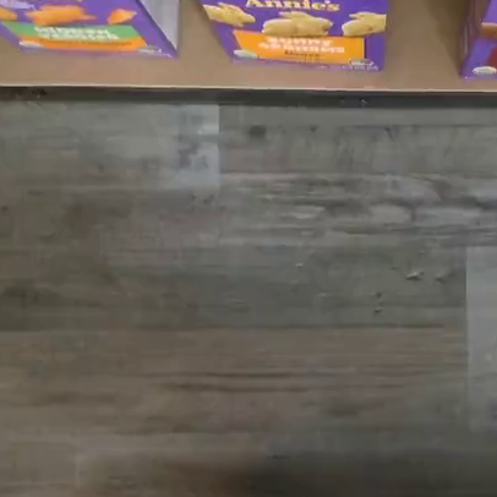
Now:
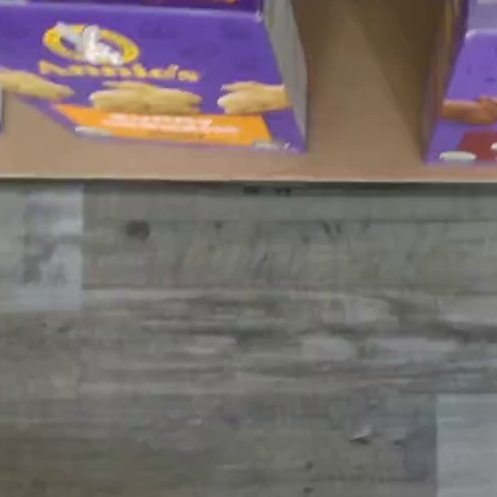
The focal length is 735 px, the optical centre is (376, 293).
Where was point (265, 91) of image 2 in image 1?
[374, 18]
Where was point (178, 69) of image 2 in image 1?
[329, 2]
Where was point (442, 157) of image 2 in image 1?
[475, 71]
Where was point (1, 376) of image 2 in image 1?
[165, 232]
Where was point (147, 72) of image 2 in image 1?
[310, 5]
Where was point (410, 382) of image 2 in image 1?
[448, 238]
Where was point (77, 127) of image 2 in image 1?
[236, 50]
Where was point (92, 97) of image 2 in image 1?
[265, 24]
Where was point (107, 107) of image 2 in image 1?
[269, 32]
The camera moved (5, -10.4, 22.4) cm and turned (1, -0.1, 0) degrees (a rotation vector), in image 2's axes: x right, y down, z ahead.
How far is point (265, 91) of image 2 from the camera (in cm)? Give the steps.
Match in image 1: (374, 18)
Lens distortion: small
Corrected for the turn = (374, 18) rotated by (-1, 0.1, 0) degrees = (375, 33)
Parallax in x = 375 - 265 = 110 px
Pixels from centre = 375 - 376 = -1 px
Depth = (focal length * move right - pixels from centre * move ahead) / parallax = (735 * 5 - (-1) * 22.4) / 110 = (3675 - (-22.4)) / 110 = 3697.4 / 110 = 33.6 cm
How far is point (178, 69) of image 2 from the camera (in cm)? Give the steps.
Match in image 1: (329, 2)
Lens distortion: small
Corrected for the turn = (329, 2) rotated by (-1, 0.1, 0) degrees = (331, 17)
Parallax in x = 331 - 178 = 153 px
Pixels from centre = 331 - 376 = -45 px
Depth = (focal length * move right - pixels from centre * move ahead) / parallax = (735 * 5 - (-45) * 22.4) / 153 = (3675 - (-1008)) / 153 = 4683 / 153 = 30.6 cm
